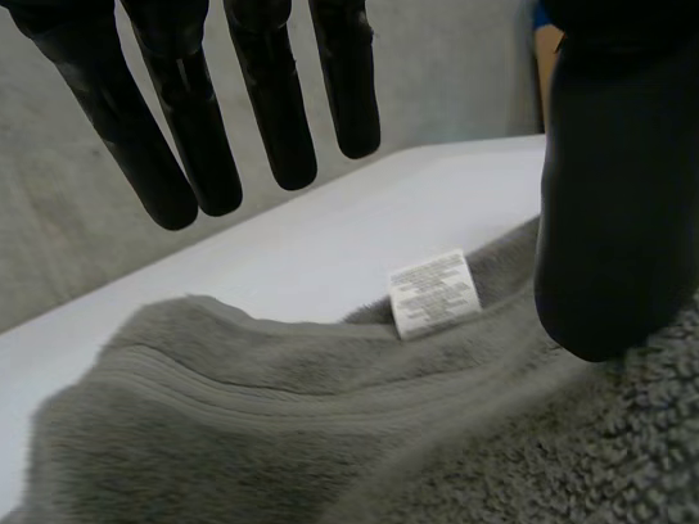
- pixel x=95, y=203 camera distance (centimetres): 60.1
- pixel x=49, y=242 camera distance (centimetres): 56.9
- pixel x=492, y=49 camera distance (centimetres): 116.6
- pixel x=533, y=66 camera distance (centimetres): 130.7
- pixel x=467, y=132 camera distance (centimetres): 112.8
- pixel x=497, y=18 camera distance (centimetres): 116.5
